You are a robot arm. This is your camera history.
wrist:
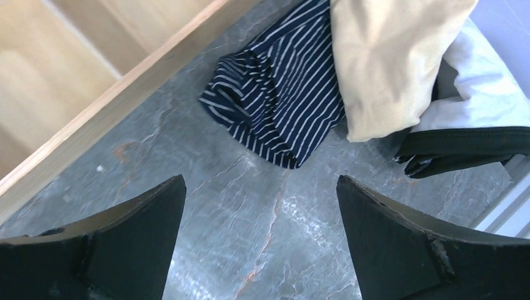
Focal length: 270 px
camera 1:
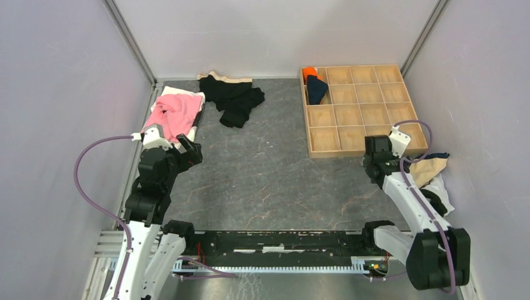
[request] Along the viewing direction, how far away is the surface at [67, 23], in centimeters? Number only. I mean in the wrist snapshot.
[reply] 19.6
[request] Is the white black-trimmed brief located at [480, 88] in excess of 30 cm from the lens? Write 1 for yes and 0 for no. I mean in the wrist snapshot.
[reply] 0
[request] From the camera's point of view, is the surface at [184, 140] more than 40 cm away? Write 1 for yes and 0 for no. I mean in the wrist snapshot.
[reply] 0
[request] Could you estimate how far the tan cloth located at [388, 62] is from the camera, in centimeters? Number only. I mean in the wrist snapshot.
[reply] 19.6
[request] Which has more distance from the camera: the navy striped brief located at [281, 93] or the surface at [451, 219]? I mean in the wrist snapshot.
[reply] surface at [451, 219]
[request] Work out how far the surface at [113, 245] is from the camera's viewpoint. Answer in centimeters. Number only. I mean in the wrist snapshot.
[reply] 7.9
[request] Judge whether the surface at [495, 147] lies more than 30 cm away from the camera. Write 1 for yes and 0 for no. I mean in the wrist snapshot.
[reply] 0
